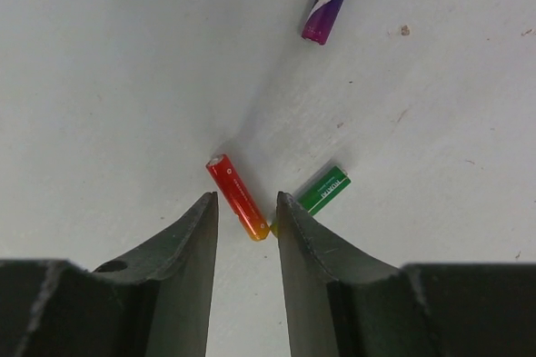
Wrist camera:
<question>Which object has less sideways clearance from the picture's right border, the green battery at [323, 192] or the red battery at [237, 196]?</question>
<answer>the green battery</answer>
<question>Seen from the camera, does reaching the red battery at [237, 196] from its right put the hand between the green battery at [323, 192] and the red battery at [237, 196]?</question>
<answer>yes</answer>
